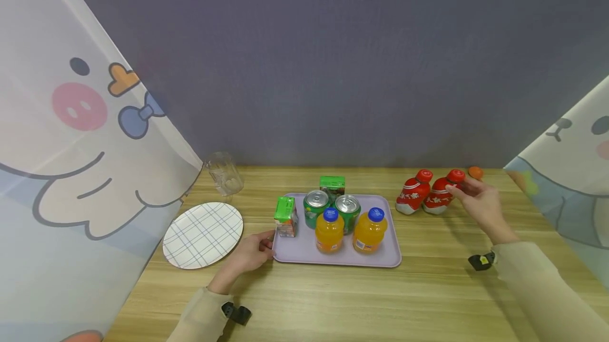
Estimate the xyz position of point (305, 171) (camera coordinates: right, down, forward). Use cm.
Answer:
(-0.4, 0.2, 71.2)

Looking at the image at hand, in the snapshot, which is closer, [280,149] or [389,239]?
[389,239]

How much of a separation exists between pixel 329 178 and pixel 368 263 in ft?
0.766

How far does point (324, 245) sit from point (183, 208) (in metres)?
0.427

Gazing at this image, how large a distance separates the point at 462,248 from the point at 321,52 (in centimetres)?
57.3

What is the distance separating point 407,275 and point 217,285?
392 millimetres

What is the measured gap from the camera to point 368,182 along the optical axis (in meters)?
0.666

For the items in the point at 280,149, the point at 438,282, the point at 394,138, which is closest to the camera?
the point at 438,282

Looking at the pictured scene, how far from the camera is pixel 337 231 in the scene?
44.5 cm

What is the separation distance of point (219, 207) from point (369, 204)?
0.423 m

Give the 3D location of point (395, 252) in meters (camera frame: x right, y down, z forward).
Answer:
(0.209, 0.210, 0.502)

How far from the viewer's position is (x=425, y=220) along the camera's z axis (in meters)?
0.566

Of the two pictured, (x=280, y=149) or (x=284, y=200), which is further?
(x=280, y=149)

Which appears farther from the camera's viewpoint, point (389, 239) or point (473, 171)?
point (473, 171)

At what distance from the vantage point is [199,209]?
0.613 meters

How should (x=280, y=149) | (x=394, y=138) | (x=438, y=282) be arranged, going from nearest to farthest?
(x=438, y=282) → (x=394, y=138) → (x=280, y=149)

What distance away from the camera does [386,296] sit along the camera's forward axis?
0.440 meters

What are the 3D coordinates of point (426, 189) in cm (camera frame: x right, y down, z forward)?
(28.3, 4.7, 50.4)

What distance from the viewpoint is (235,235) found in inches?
21.78

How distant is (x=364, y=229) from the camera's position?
44.5cm

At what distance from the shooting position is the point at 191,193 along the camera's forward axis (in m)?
0.664

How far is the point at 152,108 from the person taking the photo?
1.704 feet

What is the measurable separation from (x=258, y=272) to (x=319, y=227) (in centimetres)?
19.1
